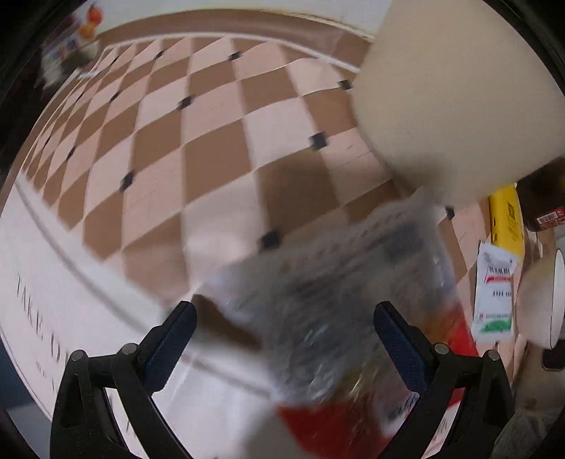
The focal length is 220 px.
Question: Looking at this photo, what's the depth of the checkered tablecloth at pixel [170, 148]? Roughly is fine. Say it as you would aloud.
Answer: Fifteen centimetres

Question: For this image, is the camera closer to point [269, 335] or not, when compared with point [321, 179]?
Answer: Yes

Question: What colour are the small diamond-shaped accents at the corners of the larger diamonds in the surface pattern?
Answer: The small diamond-shaped accents are dark, close to navy or black.

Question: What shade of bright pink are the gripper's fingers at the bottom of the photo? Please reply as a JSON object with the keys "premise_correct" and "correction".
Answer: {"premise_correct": false, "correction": "The gripper's fingers are black, not bright pink."}

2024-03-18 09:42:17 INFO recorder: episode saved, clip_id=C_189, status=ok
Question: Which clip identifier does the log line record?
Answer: C_189

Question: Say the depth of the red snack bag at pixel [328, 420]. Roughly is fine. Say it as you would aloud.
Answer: Ten centimetres

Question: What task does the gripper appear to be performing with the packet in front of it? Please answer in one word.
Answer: Grasping

